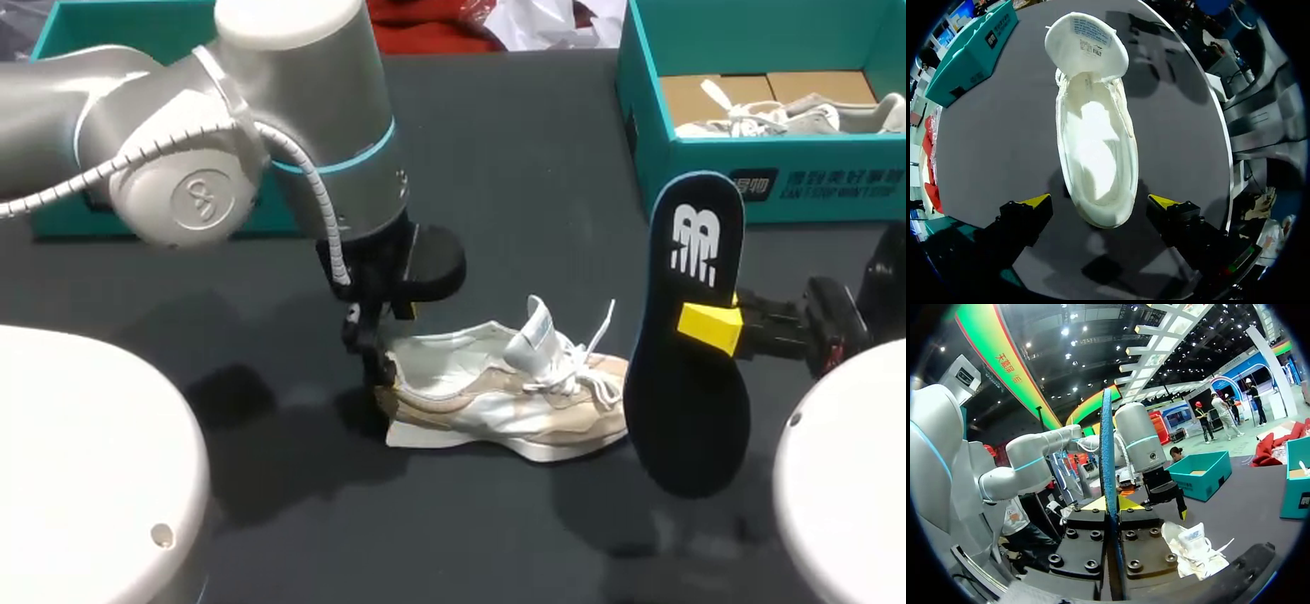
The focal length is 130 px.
Prompt: Depth of the spot at pixel x=1055, y=198 from the viewer?
a: 10 cm b: 20 cm
Response: b

Prompt: How far into the scene is the spot at pixel x=1150, y=55, counting from the camera?
a: 96 cm b: 26 cm c: 184 cm d: 50 cm
Response: b

Prompt: which one closer to camera, the spot at pixel x=1186, y=77 or the spot at pixel x=1056, y=93?
a: the spot at pixel x=1056, y=93 b: the spot at pixel x=1186, y=77
Response: a

Prompt: If I'm looking through this camera, how far away is the spot at pixel x=1135, y=120?
a: 3 cm b: 12 cm c: 23 cm d: 6 cm
Response: c

Prompt: Distance of the spot at pixel x=1050, y=95 from the lens?
a: 101 cm b: 11 cm c: 48 cm d: 22 cm
Response: d

Prompt: depth of the spot at pixel x=1042, y=233
a: 58 cm b: 19 cm c: 33 cm d: 11 cm
Response: b

Prompt: How much distance lies between the spot at pixel x=1056, y=93 and the spot at pixel x=1135, y=120, point to point?
a: 16 cm b: 26 cm
Response: a

